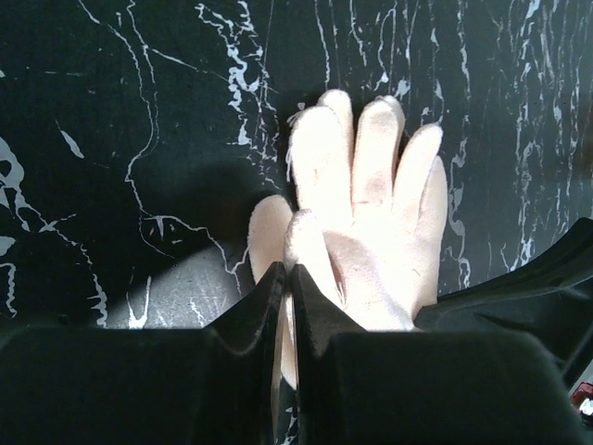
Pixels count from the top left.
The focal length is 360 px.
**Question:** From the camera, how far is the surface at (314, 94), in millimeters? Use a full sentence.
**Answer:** The surface at (314, 94) sits 182 millimeters from the camera.

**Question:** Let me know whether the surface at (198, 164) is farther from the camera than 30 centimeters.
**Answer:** No.

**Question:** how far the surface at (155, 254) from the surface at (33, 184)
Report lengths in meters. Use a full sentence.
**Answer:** Between the surface at (155, 254) and the surface at (33, 184), the distance is 0.048 meters.

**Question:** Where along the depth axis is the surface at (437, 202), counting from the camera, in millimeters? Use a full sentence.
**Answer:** The distance from the camera to the surface at (437, 202) is 231 millimeters.

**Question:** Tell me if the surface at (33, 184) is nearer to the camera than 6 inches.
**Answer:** Yes.

